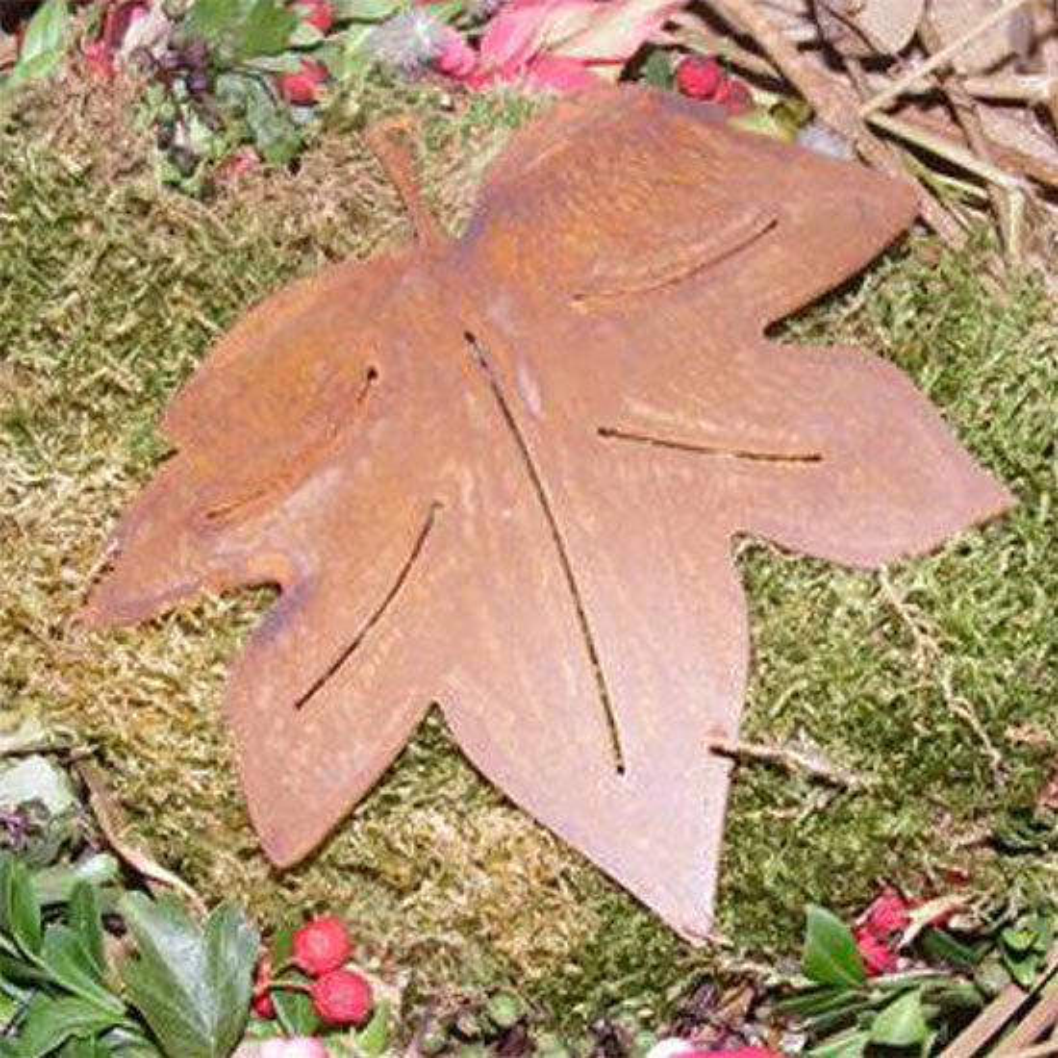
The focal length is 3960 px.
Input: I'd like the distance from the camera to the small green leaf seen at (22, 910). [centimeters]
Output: The depth is 63.4 cm.
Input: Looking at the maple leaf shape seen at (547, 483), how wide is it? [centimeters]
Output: Probably around 13.9 cm.
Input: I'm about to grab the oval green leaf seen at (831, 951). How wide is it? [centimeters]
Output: Looks like 0.9 cm.
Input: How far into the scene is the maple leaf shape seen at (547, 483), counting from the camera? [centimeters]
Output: It's roughly 63.5 cm from the lens.
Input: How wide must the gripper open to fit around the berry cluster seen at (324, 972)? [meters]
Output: 0.018 m, roughly.
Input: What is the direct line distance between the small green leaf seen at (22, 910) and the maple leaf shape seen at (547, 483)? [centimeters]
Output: Around 10.8 cm.
